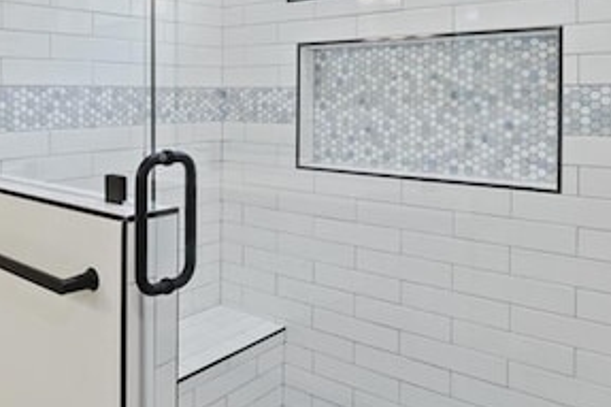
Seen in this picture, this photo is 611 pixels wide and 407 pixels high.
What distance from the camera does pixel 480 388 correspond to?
1.93 metres

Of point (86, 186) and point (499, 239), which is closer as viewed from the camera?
point (86, 186)

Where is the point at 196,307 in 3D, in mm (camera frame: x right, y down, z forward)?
(-340, 313, 1937)

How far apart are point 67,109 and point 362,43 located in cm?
100

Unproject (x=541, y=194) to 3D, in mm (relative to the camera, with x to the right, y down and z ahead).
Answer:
(585, -35, 1762)

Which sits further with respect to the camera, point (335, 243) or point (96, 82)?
point (335, 243)

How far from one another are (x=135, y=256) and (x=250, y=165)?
1252mm

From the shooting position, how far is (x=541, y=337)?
182 cm

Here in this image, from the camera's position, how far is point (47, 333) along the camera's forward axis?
1.11 m

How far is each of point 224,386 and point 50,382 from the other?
90cm

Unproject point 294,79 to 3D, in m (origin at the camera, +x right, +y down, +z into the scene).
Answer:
(-0.04, -0.42, 2.12)

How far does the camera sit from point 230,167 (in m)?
2.18

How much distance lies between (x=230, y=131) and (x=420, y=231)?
69cm

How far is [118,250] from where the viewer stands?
972 millimetres

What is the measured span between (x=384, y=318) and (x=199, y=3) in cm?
114

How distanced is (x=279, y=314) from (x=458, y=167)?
75cm

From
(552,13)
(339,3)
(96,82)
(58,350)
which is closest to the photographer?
(58,350)

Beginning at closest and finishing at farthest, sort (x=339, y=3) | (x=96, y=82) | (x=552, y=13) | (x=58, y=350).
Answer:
1. (x=58, y=350)
2. (x=96, y=82)
3. (x=552, y=13)
4. (x=339, y=3)

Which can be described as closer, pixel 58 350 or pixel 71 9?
pixel 58 350

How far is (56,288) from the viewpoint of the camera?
0.98 m

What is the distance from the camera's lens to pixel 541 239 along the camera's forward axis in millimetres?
1779

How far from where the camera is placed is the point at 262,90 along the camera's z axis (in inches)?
84.9

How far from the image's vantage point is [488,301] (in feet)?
6.18
